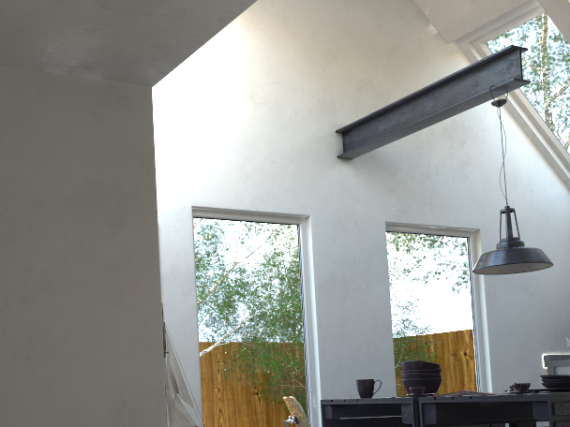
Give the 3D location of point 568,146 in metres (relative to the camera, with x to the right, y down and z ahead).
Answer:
(2.34, -0.52, 7.67)

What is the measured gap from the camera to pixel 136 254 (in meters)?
3.31

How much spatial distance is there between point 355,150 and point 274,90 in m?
0.73

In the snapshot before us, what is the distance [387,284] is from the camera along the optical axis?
6460mm

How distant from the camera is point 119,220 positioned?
130 inches

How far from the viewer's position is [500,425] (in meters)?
5.74

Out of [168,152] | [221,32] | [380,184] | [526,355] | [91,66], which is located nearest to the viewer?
[91,66]

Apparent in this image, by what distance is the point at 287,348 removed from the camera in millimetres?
5926

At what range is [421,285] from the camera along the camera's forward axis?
22.2 feet

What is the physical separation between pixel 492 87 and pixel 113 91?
8.79ft

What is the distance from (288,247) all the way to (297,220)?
0.21 meters

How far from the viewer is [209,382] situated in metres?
5.50

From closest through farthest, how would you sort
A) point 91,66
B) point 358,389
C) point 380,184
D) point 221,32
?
point 91,66
point 358,389
point 221,32
point 380,184

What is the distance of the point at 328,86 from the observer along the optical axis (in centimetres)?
653

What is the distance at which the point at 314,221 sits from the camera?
6.19 meters

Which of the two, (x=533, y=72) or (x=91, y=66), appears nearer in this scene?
(x=91, y=66)

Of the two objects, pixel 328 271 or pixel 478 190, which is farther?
pixel 478 190

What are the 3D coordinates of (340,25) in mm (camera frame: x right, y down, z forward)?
(407, -1401, 6723)

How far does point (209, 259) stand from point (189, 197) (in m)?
0.46

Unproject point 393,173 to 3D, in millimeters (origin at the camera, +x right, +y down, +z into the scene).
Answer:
(814, -287, 6718)

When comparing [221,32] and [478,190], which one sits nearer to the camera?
[221,32]

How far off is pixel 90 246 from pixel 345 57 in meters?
3.90

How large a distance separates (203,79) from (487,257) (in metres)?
2.25
